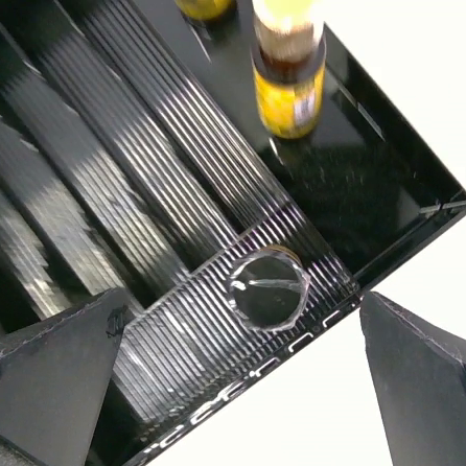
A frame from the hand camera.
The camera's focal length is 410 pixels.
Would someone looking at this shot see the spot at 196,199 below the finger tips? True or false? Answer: False
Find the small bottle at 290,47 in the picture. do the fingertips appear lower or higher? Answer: Lower
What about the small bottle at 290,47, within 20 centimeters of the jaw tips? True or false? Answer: True
